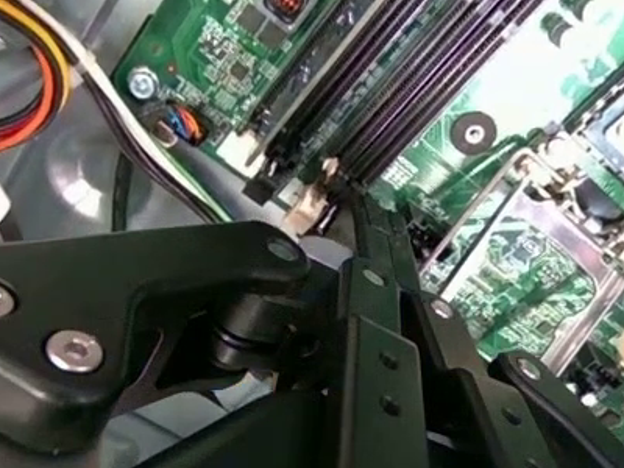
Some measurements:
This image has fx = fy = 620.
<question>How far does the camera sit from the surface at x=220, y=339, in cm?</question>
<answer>I'd estimate 11 centimeters.</answer>
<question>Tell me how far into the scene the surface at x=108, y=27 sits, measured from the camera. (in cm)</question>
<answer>I'd estimate 16 centimeters.</answer>
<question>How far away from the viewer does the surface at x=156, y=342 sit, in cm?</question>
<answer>Looks like 10 centimeters.</answer>
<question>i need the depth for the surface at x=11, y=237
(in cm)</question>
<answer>It's roughly 11 centimeters from the lens.</answer>
